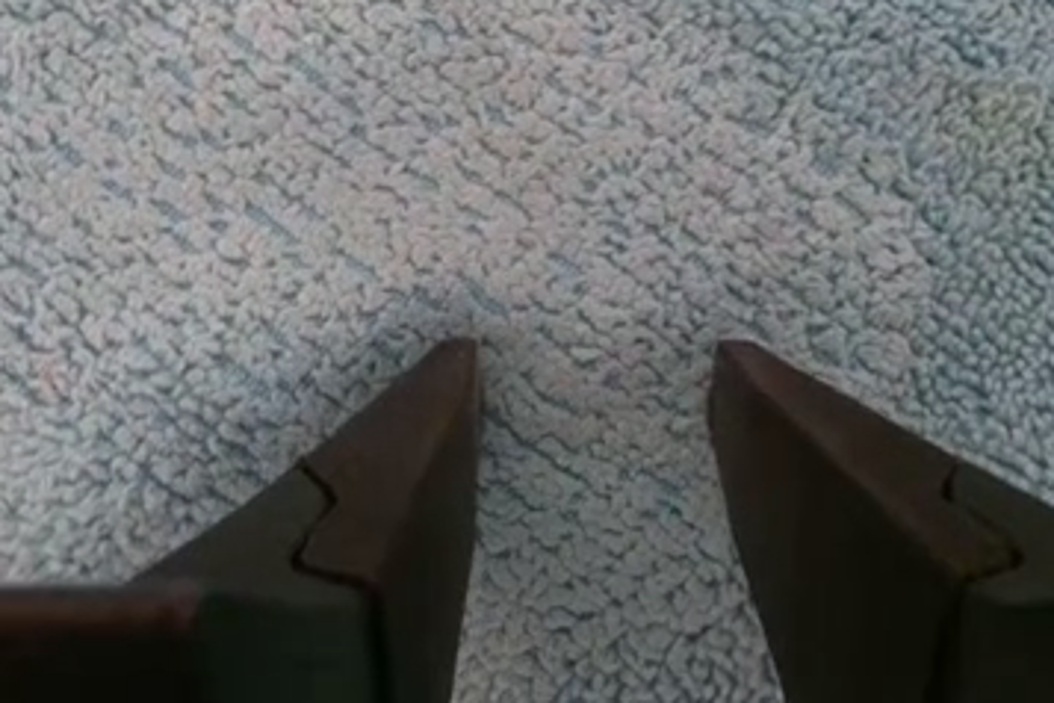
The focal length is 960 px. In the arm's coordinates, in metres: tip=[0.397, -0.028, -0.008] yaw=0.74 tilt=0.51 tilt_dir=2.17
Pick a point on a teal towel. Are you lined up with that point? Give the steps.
Teal towel: pixel (591, 435)
Spot straight below the gripper: (599, 392)
Error right in the image ≈ -0.001 m
Error up in the image ≈ -0.004 m
Image right, in the arm's axes = (cos(yaw), sin(yaw)) = (cos(0.74), sin(0.74)) = (0.738, 0.674)
Image up, in the arm's axes = (-sin(yaw), cos(yaw)) = (-0.674, 0.738)
Move = error right × image right + error up × image up = -0.001 × (0.738, 0.674) + (-0.004) × (-0.674, 0.738) = (0.002, -0.004) m
New position = tip + move = (0.397, -0.028) + (0.002, -0.004) = (0.399, -0.032) m
Distance to move = √(0.002² + (-0.004)²) = 0.004 m
Lined up (within 0.02 m)? 0.004 < 0.02, so yes
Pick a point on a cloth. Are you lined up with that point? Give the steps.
Cloth: pixel (591, 542)
Spot straight below the gripper: (599, 392)
Error right in the image ≈ -0.001 m
Error up in the image ≈ -0.016 m
Image right, in the arm's axes = (cos(yaw), sin(yaw)) = (cos(0.74), sin(0.74)) = (0.738, 0.674)
Image up, in the arm's axes = (-sin(yaw), cos(yaw)) = (-0.674, 0.738)
Move = error right × image right + error up × image up = -0.001 × (0.738, 0.674) + (-0.016) × (-0.674, 0.738) = (0.010, -0.012) m
New position = tip + move = (0.397, -0.028) + (0.010, -0.012) = (0.407, -0.040) m
Distance to move = √(0.010² + (-0.012)²) = 0.016 m
Lined up (within 0.02 m)? 0.016 < 0.02, so yes
